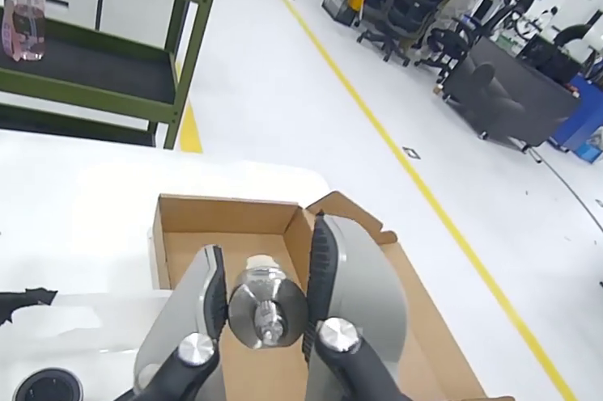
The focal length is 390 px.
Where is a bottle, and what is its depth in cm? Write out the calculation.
Pixel: (23, 33)
Edges: (4, 12), (44, 15)
Apparent size = √((44 − 4)² + (15 − 12)²) = 40 px
Real size ≈ 9.0 cm
Distance = focal length × real size ÷ apparent size = 390 × 9.0 ÷ 40 = 87.8 cm
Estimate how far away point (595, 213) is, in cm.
289.8
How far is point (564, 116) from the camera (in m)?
2.92
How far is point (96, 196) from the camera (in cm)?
54.1
